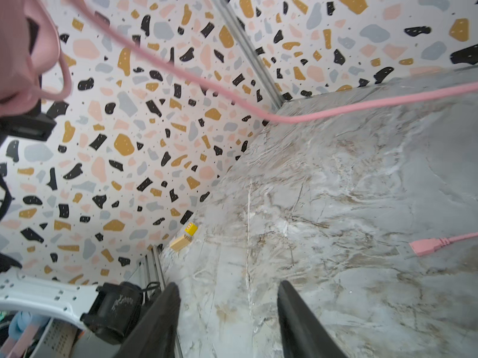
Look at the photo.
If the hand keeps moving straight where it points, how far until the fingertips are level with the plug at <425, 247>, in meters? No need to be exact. 0.12
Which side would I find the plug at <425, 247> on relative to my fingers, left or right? right
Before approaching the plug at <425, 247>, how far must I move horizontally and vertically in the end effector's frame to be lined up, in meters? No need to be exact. 0.24 to the right and 0.09 down
